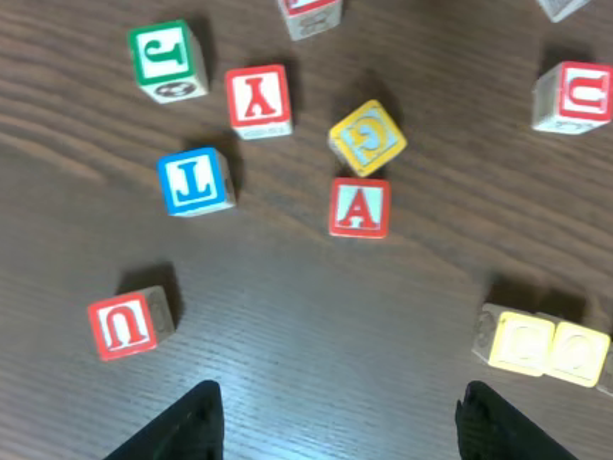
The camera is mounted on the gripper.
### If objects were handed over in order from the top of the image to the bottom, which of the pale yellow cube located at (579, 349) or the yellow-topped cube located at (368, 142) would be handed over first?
The yellow-topped cube

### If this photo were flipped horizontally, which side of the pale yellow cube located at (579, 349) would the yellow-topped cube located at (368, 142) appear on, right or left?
Right

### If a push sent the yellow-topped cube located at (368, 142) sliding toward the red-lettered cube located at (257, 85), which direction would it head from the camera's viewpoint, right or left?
Left

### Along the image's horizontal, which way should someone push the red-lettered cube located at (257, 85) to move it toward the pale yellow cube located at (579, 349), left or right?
Right

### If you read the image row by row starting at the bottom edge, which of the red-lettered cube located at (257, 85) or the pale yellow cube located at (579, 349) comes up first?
The pale yellow cube

